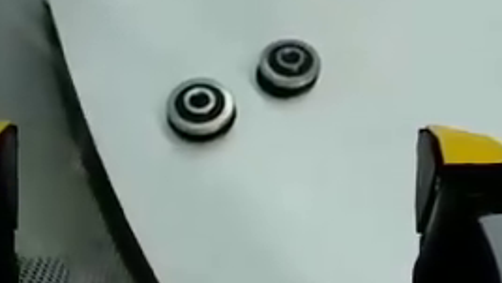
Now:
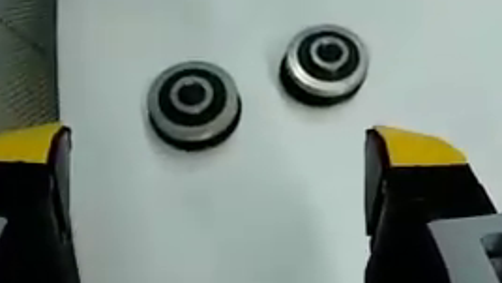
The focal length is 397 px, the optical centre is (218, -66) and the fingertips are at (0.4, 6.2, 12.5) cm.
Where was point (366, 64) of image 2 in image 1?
[318, 62]
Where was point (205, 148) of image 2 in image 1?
[213, 139]
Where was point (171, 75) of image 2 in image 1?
[182, 89]
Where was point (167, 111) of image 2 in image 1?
[182, 113]
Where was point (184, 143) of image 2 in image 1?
[197, 136]
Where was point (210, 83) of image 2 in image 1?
[212, 91]
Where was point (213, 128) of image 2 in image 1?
[219, 122]
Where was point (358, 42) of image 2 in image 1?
[310, 48]
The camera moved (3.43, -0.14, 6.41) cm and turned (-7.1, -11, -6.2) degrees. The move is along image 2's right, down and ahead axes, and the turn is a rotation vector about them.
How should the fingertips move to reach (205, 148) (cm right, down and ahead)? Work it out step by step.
Match in image 1: (213, 139)
Lens distortion: large, but it mostly cancels out here
With the camera's turn undone = (213, 139) rotated by (7.1, 11, 6.2) degrees = (269, 84)
Parallax in x = 269 − 205 = 64 px
Pixels from centre = 269 − 218 = 51 px
Depth = (focal length × move right − pixels from centre × move ahead) ÷ parallax = (397 × 3.43 − 51 × 6.41) ÷ 64 = (1361.71 − 326.91) ÷ 64 = 1034.8 ÷ 64 = 16.2 cm
Right of the camera ≈ -0.6 cm
Down from the camera ≈ 9.8 cm
From the fingertips = (right, down, depth) − fingertips = (-0.6, 9.8, 16.2) − (0.4, 6.2, 12.5) = (-1.0, 3.6, 3.7) cm
Between the fingers? no
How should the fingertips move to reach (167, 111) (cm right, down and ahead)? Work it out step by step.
Match in image 1: (182, 113)
Lens distortion: large, but it mostly cancels out here
With the camera's turn undone = (182, 113) rotated by (7.1, 11, 6.2) degrees = (243, 56)
Parallax in x = 243 − 167 = 76 px
Pixels from centre = 243 − 218 = 25 px
Depth = (focal length × move right − pixels from centre × move ahead) ÷ parallax = (397 × 3.43 − 25 × 6.41) ÷ 76 = (1361.71 − 160.25) ÷ 76 = 1201.46 ÷ 76 = 15.8 cm
Right of the camera ≈ -2.2 cm
Down from the camera ≈ 7.6 cm
From the fingertips = (right, down, depth) − fingertips = (-2.2, 7.6, 15.8) − (0.4, 6.2, 12.5) = (-2.6, 1.4, 3.3) cm
Between the fingers? no
